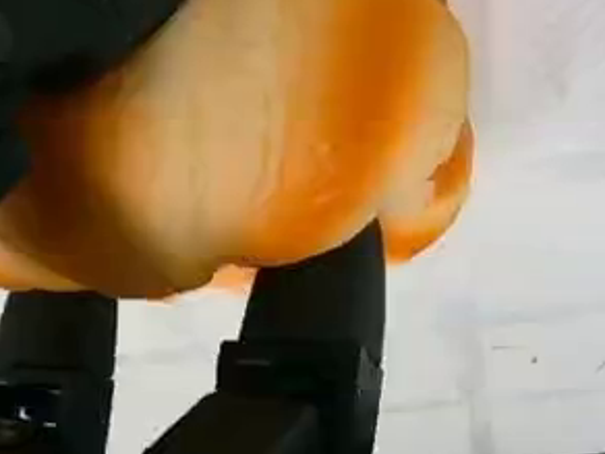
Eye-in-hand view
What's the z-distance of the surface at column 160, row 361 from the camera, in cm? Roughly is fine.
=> I'd estimate 31 cm.
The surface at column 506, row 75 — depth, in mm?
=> Maybe 171 mm.
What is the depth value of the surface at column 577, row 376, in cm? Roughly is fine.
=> The camera is 33 cm from the surface at column 577, row 376.
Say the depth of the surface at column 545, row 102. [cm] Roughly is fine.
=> Roughly 18 cm from the viewpoint.
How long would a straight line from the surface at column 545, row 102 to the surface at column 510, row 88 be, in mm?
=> About 10 mm.
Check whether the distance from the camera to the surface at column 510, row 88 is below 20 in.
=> yep
